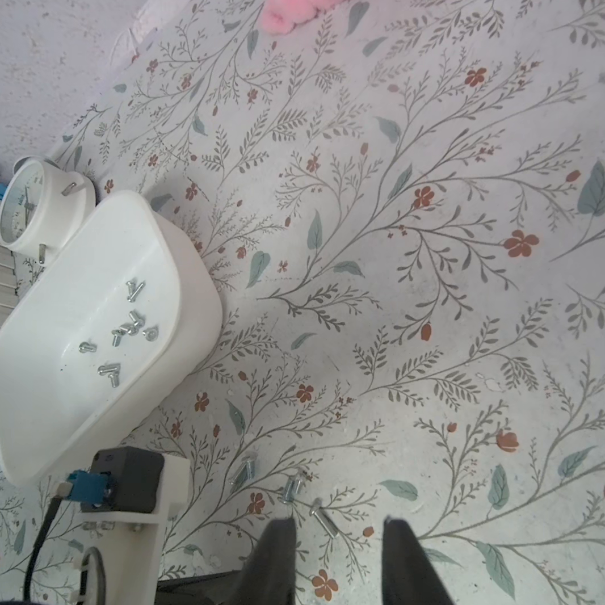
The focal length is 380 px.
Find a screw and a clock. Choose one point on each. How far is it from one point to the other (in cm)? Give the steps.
Screw: pixel (320, 516), depth ≈ 26.8 cm
Clock: pixel (47, 201), depth ≈ 41.5 cm
Gap across the image ≈ 39.3 cm
Depth gap = 41.5 - 26.8 = 14.7 cm
Total distance = sqrt(gap across the image^2 + depth gap^2) = sqrt(39.3^2 + 14.7^2) = 42.0 cm
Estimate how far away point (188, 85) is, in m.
0.425
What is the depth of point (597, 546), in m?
0.203
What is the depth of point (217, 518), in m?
0.311
